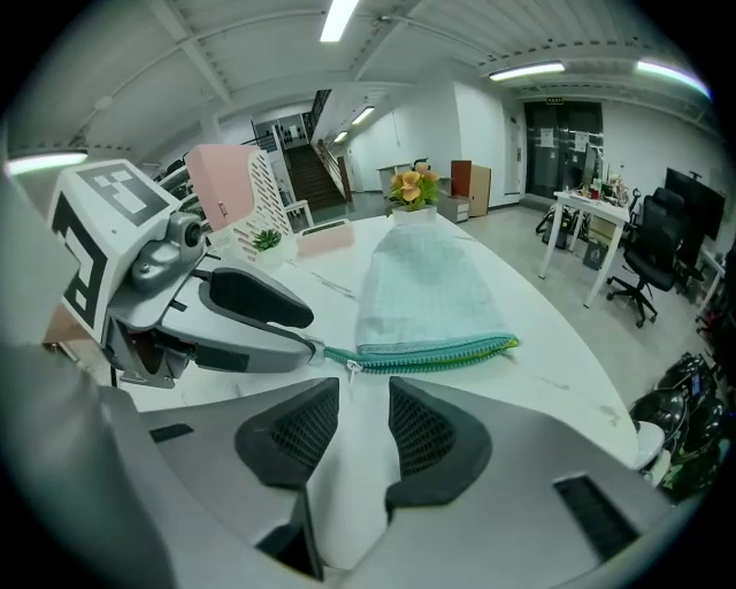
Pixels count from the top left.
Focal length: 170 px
Q1. Depth estimate for pixel x=278, y=176, please. A rough figure will do.
A1. 12 feet

Q2. How far away from the viewer does pixel x=306, y=145 sit? A rough figure will do.
A2. 13 feet

Q3. Give me the depth of pixel x=508, y=170. A rough figure will do.
A3. 8 feet

Q4. Which one is deeper in the image, pixel x=415, y=158 or pixel x=499, y=333?
A4. pixel x=415, y=158

Q5. How far is it from pixel x=508, y=170 over to pixel x=414, y=408? A rough figure will do.
A5. 15 feet

Q6. Give an estimate of the distance between pixel x=499, y=333 and pixel x=278, y=176. A rough figure will do.
A6. 17 feet

